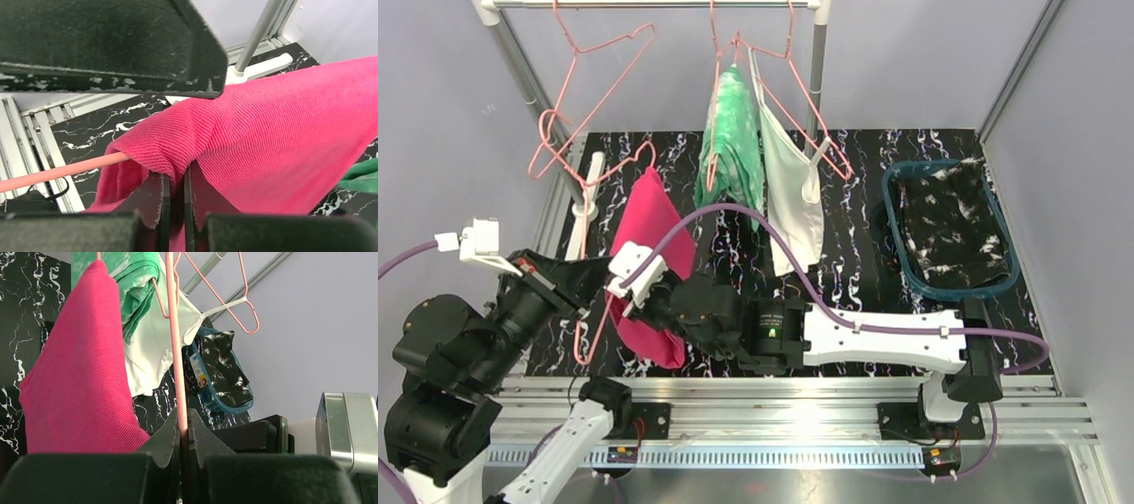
**Question:** Along the gripper's axis, how far is the trousers seen at (287,138) ahead of the jaws? Report lengths in mm. Digits only.
**Answer:** 19

**Question:** Is the trousers seen at (287,138) on the gripper's line, within 40 mm?
**Answer:** No.

